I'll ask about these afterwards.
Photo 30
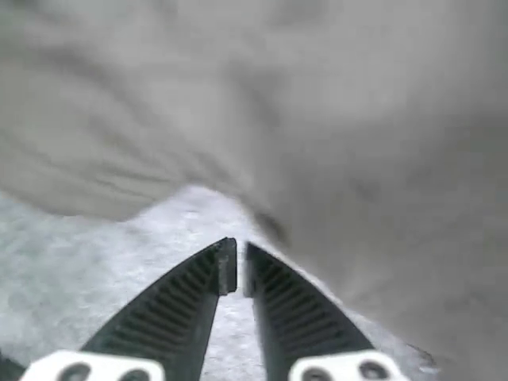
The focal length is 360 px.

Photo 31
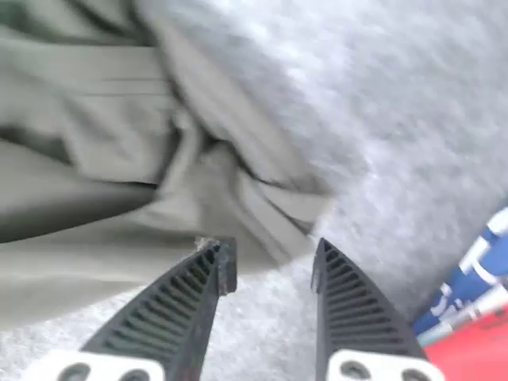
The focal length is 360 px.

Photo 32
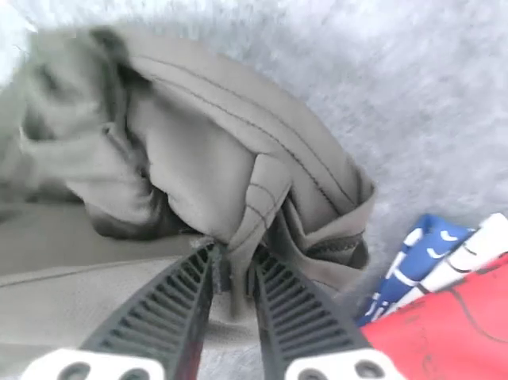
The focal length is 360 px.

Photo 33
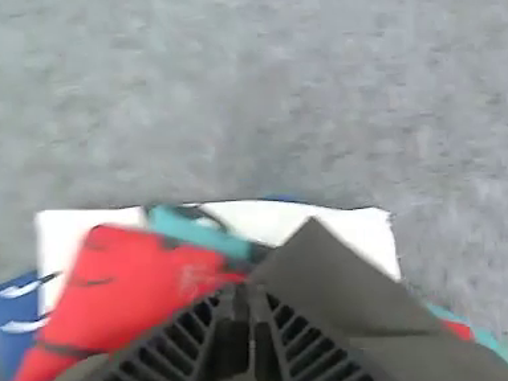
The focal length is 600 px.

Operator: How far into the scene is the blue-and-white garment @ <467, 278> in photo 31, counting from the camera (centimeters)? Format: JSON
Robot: {"estimate_cm": 19.6}
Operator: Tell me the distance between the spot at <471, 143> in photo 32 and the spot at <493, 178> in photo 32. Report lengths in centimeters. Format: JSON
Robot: {"estimate_cm": 3.2}
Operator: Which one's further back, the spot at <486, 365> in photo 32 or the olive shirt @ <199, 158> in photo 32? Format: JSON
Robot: {"estimate": "spot at <486, 365> in photo 32"}
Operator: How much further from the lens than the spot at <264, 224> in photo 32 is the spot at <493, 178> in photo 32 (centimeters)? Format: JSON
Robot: {"estimate_cm": 11.9}
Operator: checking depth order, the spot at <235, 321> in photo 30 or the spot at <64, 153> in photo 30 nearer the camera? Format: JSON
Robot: {"estimate": "spot at <64, 153> in photo 30"}
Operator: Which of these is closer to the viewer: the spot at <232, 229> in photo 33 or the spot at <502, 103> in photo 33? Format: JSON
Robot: {"estimate": "spot at <232, 229> in photo 33"}
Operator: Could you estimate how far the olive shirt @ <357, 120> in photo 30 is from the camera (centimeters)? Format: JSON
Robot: {"estimate_cm": 13.8}
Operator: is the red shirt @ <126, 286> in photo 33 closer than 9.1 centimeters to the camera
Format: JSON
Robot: {"estimate": false}
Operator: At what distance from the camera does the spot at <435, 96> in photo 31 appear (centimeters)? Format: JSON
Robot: {"estimate_cm": 17.5}
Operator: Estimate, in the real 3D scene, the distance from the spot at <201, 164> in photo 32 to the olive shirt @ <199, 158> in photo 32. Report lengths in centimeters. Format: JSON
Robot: {"estimate_cm": 0.3}
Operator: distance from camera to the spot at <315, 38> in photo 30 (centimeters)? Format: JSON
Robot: {"estimate_cm": 12.7}
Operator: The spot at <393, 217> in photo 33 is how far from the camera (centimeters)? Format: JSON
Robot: {"estimate_cm": 31.1}
